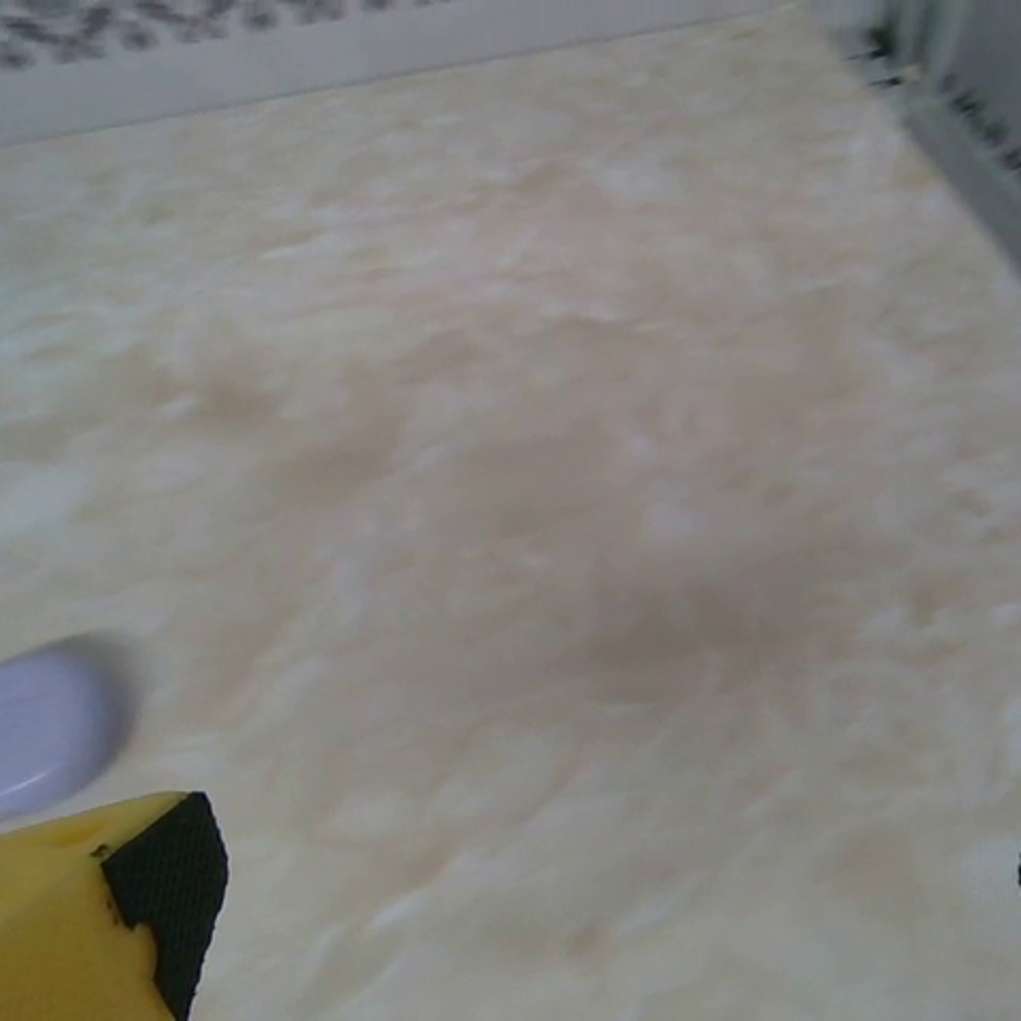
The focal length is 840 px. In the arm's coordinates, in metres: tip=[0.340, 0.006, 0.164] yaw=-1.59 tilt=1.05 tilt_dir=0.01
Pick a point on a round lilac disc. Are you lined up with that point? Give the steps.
Round lilac disc: at (32, 728)
Where the gripper would land if lowered vertically: (649, 982)
Offset right in the image ≈ -0.177 m
Offset up in the image ≈ 0.063 m
Image right, in the arm's axes = (cos(yaw), sin(yaw)) = (cos(-1.59), sin(-1.59)) = (-0.019, -1.000)
Image up, in the arm's axes = (-sin(yaw), cos(yaw)) = (1.000, -0.019)
Move = offset right × image right + offset up × image up = -0.177 × (-0.019, -1.000) + 0.063 × (1.000, -0.019) = (0.066, 0.176) m
New position = tip + move = (0.340, 0.006) + (0.066, 0.176) = (0.406, 0.182) m
Distance to move = √(0.066² + 0.176²) = 0.188 m
Lined up (within 0.02 m)? 0.188 ≥ 0.02, so no
